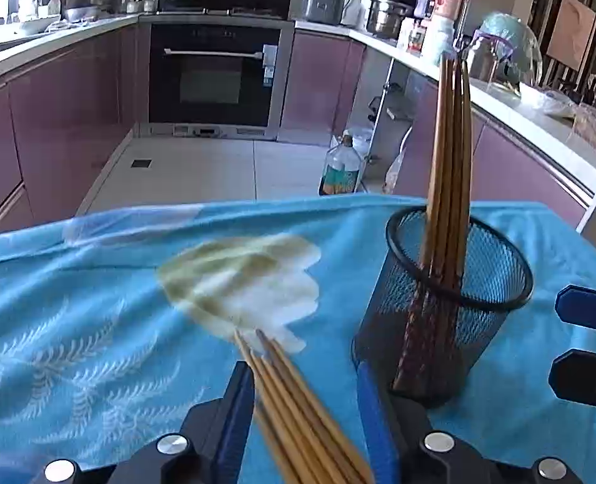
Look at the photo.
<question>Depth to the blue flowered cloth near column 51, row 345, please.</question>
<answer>207 mm</answer>
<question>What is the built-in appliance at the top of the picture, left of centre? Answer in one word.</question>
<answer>Oven</answer>
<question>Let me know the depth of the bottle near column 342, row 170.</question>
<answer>1769 mm</answer>
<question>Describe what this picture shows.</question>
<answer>A gripper reaches towards a bundle of chopsticks on a table with a blue patterned tablecloth, next to a mesh holder with more chopsticks, with a kitchen in the background.</answer>
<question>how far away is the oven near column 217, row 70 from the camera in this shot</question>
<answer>2091 mm</answer>
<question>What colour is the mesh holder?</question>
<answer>Black</answer>
